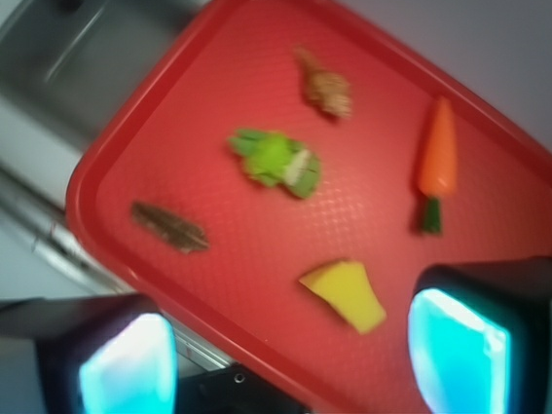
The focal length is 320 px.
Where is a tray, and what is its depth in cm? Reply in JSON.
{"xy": [515, 239], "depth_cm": 28.6}
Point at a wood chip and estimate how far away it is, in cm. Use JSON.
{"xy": [170, 228], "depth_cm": 24.1}
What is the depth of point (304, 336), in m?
0.26
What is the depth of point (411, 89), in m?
0.29
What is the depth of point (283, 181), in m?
0.24
